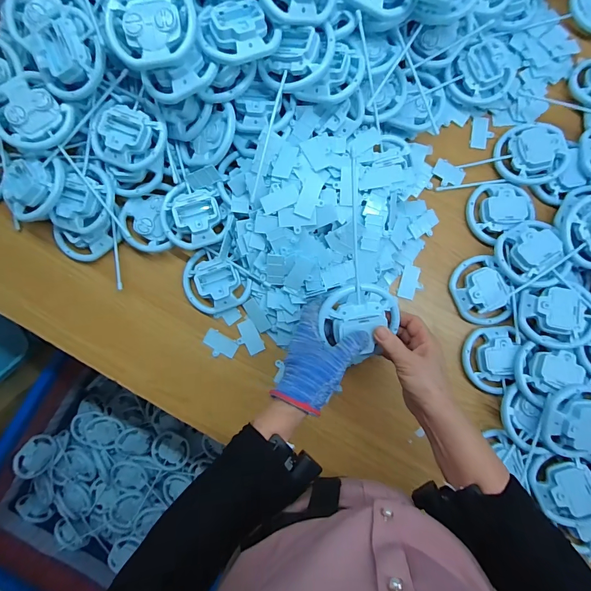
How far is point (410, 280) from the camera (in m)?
0.548
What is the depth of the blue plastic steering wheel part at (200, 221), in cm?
50.9
